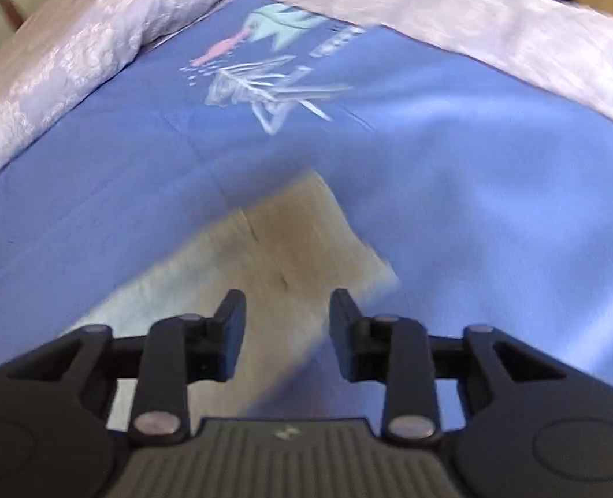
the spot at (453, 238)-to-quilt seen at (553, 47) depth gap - 5 centimetres
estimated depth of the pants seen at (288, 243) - 21 centimetres
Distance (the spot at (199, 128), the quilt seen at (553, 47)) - 27 centimetres
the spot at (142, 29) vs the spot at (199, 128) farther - the spot at (142, 29)
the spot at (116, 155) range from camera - 37 centimetres
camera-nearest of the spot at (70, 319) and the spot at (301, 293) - the spot at (301, 293)
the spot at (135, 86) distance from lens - 47 centimetres
